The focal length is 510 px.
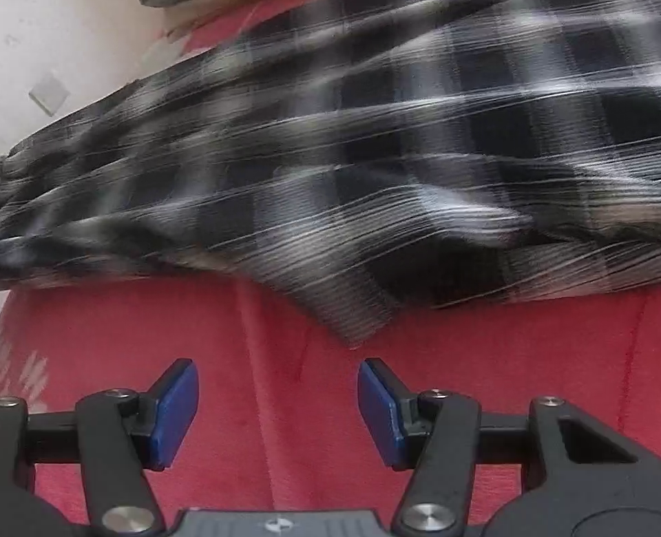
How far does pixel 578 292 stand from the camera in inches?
6.88

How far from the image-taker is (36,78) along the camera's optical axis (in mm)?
955

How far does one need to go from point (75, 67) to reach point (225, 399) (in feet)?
3.720

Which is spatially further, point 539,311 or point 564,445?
point 539,311

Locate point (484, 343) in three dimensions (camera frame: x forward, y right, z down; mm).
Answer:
(183, 57, 28)

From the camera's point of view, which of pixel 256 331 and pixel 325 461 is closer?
pixel 325 461

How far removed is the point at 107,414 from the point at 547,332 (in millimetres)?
150

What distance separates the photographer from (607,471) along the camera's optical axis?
0.065 metres

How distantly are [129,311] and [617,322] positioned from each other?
24.0cm

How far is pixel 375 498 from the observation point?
170mm

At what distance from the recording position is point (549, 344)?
0.171m

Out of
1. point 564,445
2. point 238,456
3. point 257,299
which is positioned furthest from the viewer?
point 257,299

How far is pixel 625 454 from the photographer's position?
2.73 inches

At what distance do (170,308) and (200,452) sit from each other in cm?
8.3

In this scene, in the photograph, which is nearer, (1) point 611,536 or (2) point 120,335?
(1) point 611,536

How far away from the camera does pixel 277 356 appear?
0.216 meters

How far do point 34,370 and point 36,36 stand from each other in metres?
0.999

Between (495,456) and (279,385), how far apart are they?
0.440ft

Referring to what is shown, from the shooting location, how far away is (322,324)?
21.8 centimetres

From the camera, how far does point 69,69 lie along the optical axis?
3.389ft

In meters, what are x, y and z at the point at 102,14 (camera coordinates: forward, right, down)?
(1.085, -0.564, -0.639)

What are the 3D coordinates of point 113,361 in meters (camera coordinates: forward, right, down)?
(0.256, -0.115, 0.051)

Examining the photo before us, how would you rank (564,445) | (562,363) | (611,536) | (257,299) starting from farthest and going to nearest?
(257,299)
(562,363)
(564,445)
(611,536)
